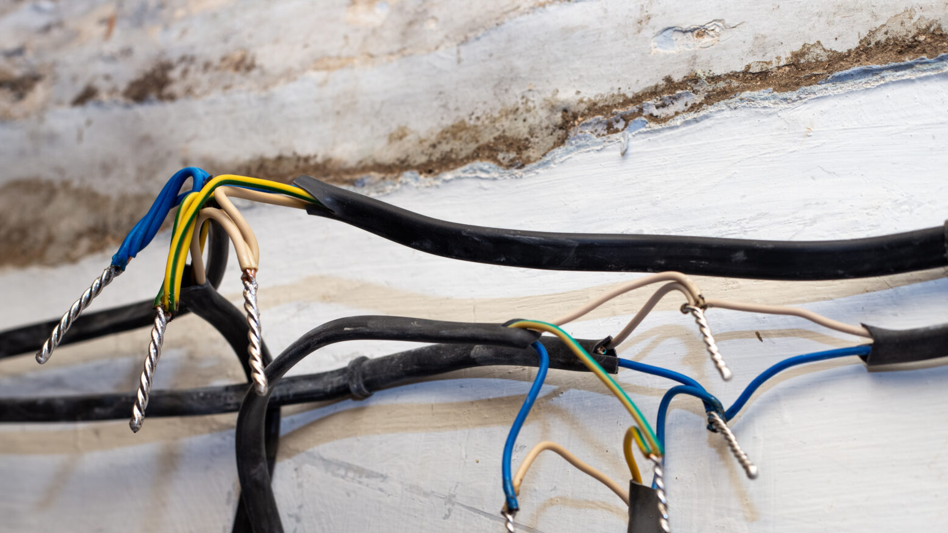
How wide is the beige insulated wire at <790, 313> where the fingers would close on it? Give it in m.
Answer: 0.002 m
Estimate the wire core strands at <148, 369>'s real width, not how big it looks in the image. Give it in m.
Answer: 0.003 m
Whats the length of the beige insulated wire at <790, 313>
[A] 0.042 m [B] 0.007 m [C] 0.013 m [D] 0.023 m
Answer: [A] 0.042 m
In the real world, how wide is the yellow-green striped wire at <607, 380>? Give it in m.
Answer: 0.002 m
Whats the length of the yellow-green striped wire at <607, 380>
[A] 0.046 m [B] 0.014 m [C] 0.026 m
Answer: [A] 0.046 m
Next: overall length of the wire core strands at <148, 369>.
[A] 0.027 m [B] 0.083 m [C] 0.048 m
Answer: [A] 0.027 m
